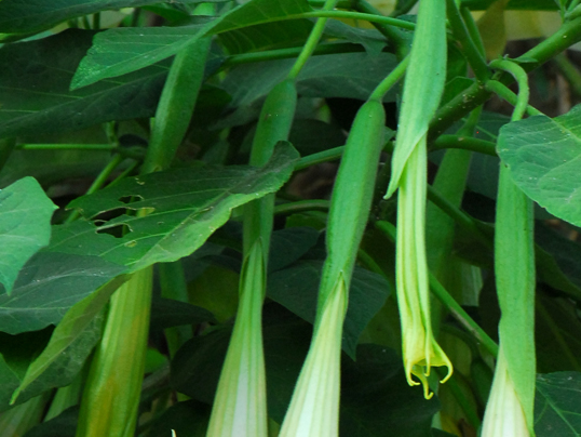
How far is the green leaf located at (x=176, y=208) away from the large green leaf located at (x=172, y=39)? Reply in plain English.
Measured in 3D, the distance from the green leaf located at (x=176, y=208) to the large green leaf located at (x=172, y=39) is 3.4 inches.
